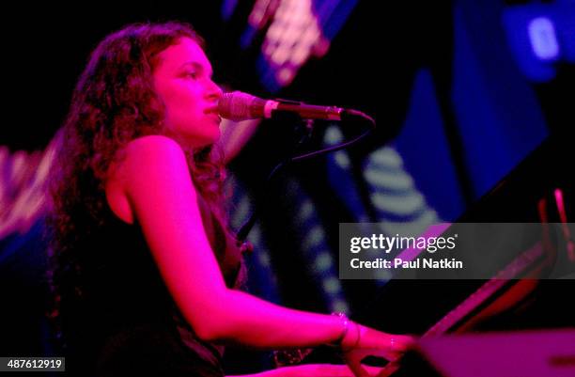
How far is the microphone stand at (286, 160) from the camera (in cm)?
405.0
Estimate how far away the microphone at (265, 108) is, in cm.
399.1
